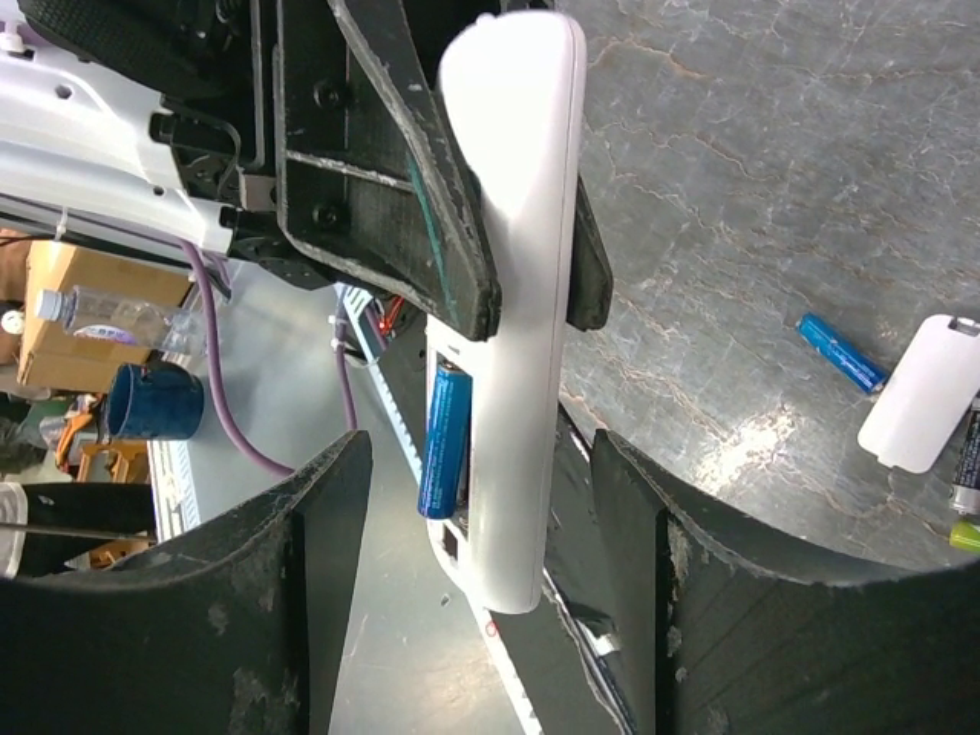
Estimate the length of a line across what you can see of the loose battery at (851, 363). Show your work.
True size ≈ 4.3 cm
Edges: (801, 318), (880, 388)
Size in the image = √((880 − 801)² + (388 − 318)²) = 106 px
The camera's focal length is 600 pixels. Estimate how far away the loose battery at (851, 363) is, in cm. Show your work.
Distance from the camera = focal length × true size / size in the image = 600 × 4.3 / 106 = 24.3 cm
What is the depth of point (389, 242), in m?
0.14
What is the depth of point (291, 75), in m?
0.14
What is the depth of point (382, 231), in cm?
14.5
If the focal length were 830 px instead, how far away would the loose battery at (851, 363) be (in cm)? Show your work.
Distance from the camera = focal length × true size / size in the image = 830 × 4.3 / 106 = 33.7 cm
